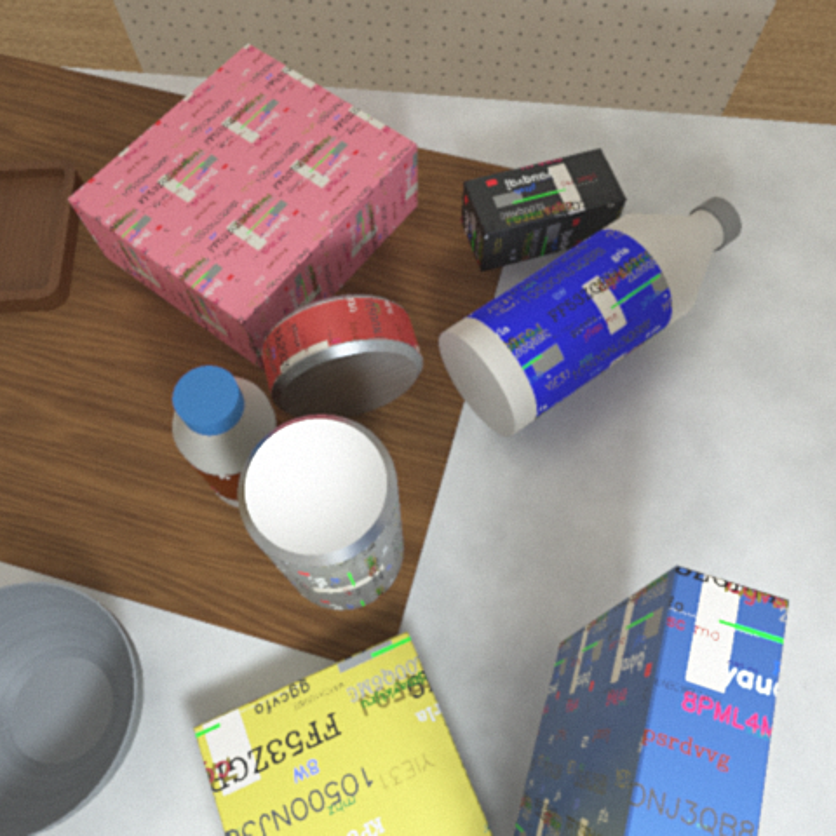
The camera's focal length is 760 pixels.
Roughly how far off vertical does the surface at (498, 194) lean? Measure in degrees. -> 90
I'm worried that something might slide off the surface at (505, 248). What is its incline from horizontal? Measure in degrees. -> 90
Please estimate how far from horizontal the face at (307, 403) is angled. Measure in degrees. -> 90
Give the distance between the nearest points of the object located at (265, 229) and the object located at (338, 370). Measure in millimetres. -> 14
